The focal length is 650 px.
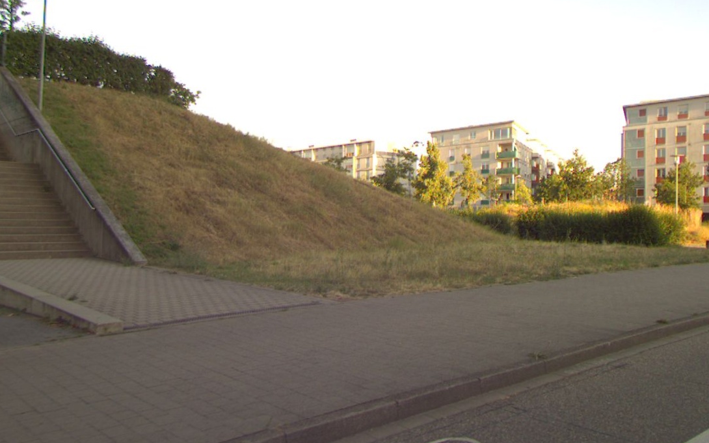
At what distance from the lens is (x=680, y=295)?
406 inches

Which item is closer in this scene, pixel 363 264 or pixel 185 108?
pixel 363 264

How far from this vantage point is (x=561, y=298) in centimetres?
971

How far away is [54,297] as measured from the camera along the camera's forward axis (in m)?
7.98

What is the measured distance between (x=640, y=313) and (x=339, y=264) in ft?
21.4

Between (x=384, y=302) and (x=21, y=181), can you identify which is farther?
(x=21, y=181)

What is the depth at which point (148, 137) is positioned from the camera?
20.2 metres

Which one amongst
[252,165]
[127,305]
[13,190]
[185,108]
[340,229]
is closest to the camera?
[127,305]

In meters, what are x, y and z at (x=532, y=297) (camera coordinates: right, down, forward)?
(2.62, 1.08, 9.81)

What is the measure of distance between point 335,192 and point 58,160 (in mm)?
9731

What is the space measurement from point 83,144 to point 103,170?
1478 mm

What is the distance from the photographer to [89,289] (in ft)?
30.4

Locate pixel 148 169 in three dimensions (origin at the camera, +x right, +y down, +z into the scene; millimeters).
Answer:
(-5801, -1401, 17780)

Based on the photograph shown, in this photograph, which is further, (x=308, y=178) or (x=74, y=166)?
(x=308, y=178)

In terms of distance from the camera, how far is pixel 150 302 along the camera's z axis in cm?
833

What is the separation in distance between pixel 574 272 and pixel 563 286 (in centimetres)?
246

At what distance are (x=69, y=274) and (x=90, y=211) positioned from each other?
4032mm

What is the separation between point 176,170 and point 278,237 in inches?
157

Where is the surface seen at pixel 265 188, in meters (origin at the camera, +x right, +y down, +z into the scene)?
(-2.88, -1.01, 20.52)

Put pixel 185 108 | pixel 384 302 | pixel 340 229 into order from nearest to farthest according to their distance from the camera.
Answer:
pixel 384 302 < pixel 340 229 < pixel 185 108

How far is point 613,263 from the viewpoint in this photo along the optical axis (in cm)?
1523

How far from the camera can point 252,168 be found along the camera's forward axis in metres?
21.7

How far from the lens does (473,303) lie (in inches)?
354
